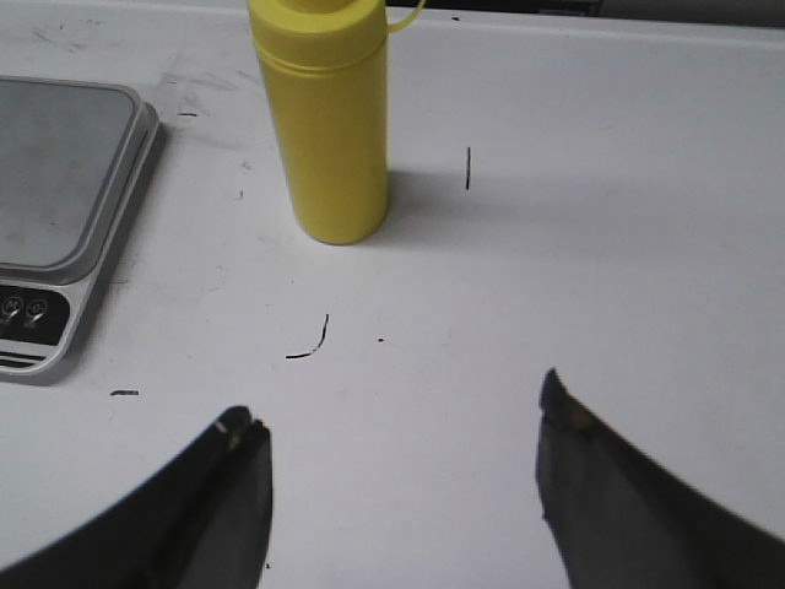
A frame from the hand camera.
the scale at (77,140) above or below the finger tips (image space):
above
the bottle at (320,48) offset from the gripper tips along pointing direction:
7.0in
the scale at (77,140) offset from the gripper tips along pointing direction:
11.4in
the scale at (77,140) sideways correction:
7.9in left
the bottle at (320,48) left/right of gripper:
left
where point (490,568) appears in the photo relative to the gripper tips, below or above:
below
